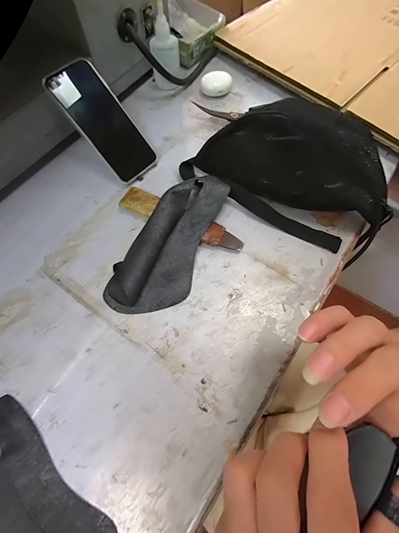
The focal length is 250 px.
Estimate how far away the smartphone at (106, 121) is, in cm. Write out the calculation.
Edges: (60, 68), (143, 173)
True span across the line of sight ≈ 19.9 cm
Span in pixels = √((143 - 60)² + (173 - 68)²) = 134 px
Depth = focal length · true span / span in pixels = 250 · 19.9 / 134 = 37.1 cm
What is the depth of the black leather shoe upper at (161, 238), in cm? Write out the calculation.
Edges: (193, 178), (137, 313)
True span across the line of sight ≈ 19.6 cm
Span in pixels = √((193 - 137)² + (313 - 178)²) = 146 px
Depth = focal length · true span / span in pixels = 250 · 19.6 / 146 = 33.6 cm
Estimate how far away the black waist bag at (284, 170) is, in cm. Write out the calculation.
Edges: (198, 107), (392, 217)
True span across the line of sight ≈ 31.0 cm
Span in pixels = √((392 - 198)² + (217 - 107)²) = 223 px
Depth = focal length · true span / span in pixels = 250 · 31.0 / 223 = 34.8 cm
